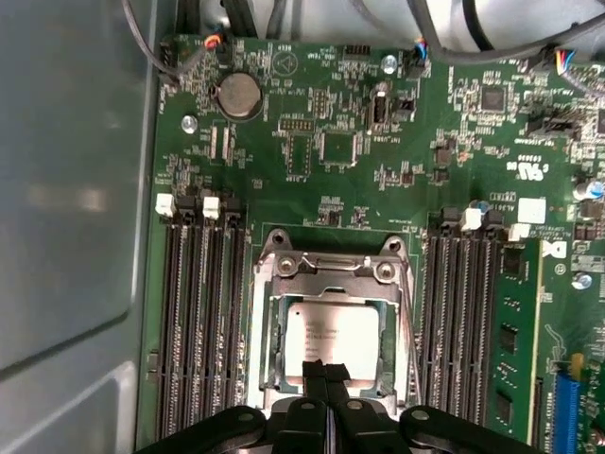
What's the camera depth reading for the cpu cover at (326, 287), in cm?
17.3
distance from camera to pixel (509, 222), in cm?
18.1
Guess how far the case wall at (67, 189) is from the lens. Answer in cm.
12.0
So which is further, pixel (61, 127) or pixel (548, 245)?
pixel (548, 245)
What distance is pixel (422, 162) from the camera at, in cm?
18.1
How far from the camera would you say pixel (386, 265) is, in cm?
17.4
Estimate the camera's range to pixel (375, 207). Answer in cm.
18.0
